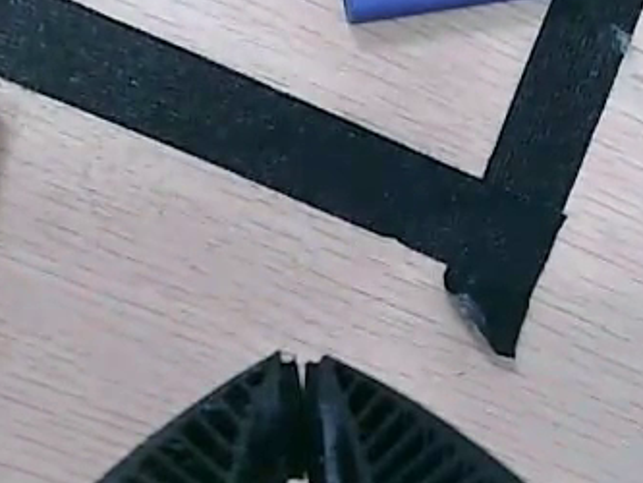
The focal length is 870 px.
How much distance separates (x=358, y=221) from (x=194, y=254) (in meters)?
0.033

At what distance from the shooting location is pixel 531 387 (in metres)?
0.179

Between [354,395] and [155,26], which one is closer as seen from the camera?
[354,395]

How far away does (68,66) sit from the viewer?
174mm

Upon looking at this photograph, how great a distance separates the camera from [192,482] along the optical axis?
10.3 cm

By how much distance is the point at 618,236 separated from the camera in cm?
18.0

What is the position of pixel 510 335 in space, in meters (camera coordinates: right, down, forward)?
(0.039, 0.019, 0.178)

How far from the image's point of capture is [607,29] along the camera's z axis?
0.588 feet

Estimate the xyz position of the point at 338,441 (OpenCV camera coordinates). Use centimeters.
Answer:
(0.2, 2.7, 11.6)

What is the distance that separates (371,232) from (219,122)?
0.037 metres

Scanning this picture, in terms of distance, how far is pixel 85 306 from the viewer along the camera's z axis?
17.5 centimetres

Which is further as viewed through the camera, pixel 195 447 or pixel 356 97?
pixel 356 97

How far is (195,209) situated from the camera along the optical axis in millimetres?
176

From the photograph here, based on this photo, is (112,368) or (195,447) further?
(112,368)

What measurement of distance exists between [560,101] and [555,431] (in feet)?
0.225

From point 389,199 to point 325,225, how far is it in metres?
0.014

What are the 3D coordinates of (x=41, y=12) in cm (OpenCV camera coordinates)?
(-5.3, -4.4, 17.4)

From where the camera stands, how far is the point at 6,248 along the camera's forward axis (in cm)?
17.4

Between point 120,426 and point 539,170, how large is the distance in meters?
0.099

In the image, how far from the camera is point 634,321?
0.592 feet

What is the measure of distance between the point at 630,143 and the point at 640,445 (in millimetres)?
63
